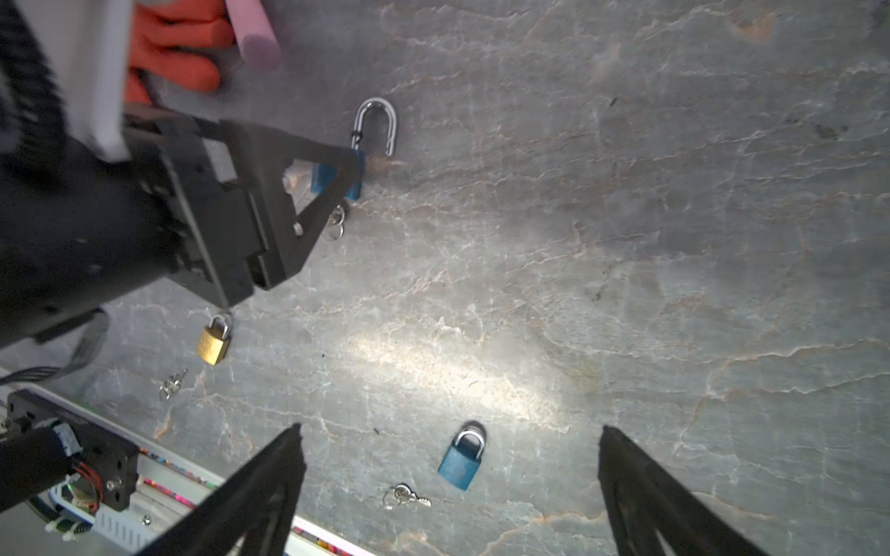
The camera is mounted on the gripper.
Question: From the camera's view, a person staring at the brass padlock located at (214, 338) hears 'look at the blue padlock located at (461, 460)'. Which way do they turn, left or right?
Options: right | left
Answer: right

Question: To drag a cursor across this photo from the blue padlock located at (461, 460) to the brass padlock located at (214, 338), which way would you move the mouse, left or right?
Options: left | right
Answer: left

